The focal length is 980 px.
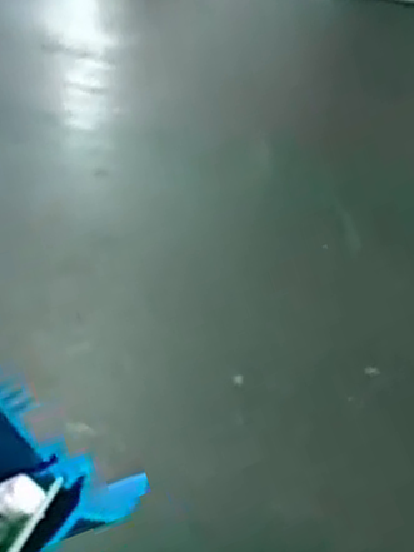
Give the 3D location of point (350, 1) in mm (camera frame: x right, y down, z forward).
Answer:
(154, -292, 1046)

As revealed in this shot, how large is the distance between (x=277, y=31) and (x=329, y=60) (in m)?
0.066

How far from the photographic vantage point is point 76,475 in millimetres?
225

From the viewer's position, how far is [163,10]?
109.4 centimetres

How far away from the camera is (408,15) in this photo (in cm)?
102.7

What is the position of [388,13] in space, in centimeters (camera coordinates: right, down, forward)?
(19.2, -27.7, 103.3)

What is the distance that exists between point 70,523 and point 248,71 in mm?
889

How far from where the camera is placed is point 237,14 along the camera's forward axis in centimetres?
108.3

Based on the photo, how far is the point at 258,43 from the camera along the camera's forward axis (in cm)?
106.2

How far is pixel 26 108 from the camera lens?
951 mm

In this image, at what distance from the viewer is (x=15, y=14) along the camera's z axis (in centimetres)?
106.9

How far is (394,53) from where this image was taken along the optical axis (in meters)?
1.026

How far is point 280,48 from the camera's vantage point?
1.057m

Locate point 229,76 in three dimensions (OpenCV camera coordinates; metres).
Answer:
(0.025, -0.214, 1.061)

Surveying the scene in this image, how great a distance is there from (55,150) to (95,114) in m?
0.056

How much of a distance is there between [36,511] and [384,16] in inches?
35.74
